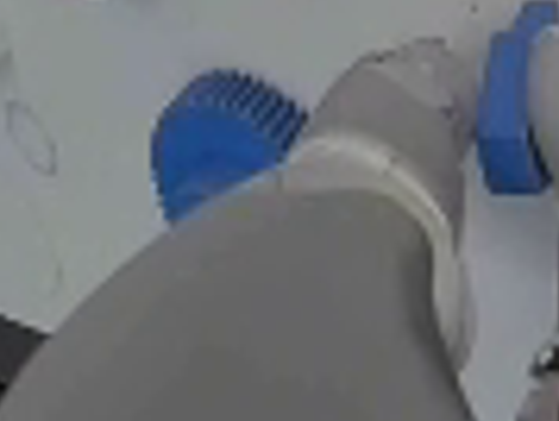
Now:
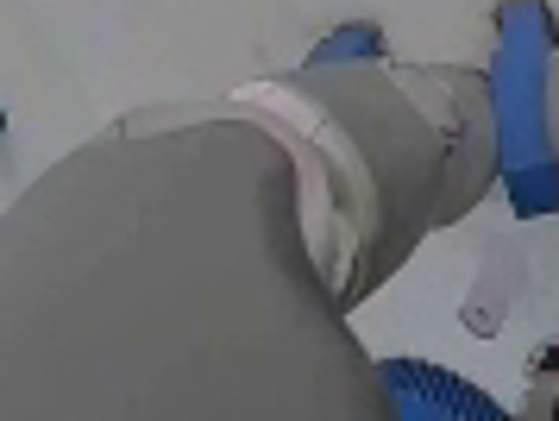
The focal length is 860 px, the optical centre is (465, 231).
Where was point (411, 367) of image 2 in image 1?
[215, 78]
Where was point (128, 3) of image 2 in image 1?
out of view
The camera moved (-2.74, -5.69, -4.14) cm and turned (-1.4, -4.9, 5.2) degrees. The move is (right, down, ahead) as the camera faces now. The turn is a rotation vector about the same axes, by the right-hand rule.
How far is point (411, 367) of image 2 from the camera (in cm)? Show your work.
Match in image 1: (215, 78)
Lens distortion: too large to triangulate
Depth: about 23.1 cm
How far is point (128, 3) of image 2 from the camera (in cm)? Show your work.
Match in image 1: out of view, so can't triangulate
Depth: about 20.1 cm
